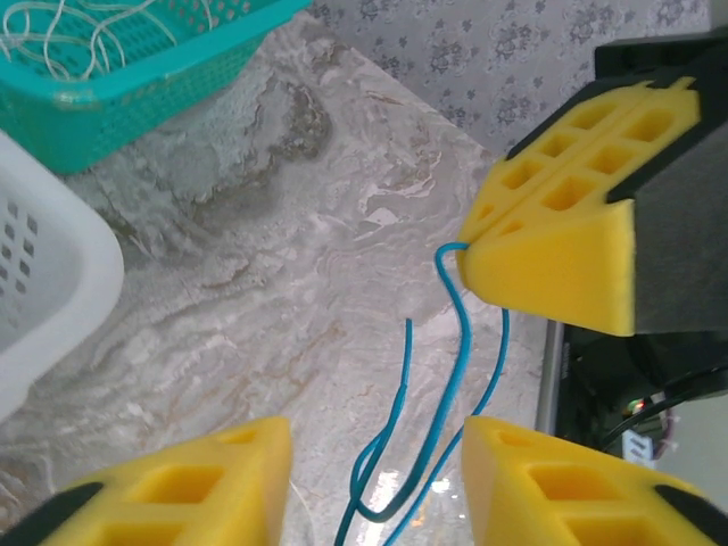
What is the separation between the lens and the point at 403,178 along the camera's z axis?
462mm

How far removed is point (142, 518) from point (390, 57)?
0.650 meters

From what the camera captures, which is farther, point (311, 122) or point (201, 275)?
point (311, 122)

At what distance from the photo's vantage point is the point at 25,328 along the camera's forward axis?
0.707ft

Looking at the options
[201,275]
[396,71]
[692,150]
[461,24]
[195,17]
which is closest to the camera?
[692,150]

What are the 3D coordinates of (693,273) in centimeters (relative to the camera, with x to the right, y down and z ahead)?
(7.2, 0.0, 9.9)

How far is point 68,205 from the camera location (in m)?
0.174

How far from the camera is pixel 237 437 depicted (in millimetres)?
80

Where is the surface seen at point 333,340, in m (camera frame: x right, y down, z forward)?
(-0.026, 0.049, 0.325)

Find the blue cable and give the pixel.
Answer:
[463,352]

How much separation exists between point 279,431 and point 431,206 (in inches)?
15.68

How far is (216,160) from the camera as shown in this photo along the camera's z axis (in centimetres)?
35.8

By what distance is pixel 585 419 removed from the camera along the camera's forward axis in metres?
0.397

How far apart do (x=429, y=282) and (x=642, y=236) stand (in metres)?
0.310

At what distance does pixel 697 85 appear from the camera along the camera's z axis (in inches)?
3.88

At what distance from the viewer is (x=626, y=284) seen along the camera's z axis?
9.7 cm

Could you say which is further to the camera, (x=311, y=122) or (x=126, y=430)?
(x=311, y=122)

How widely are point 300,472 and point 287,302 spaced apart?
0.115 m
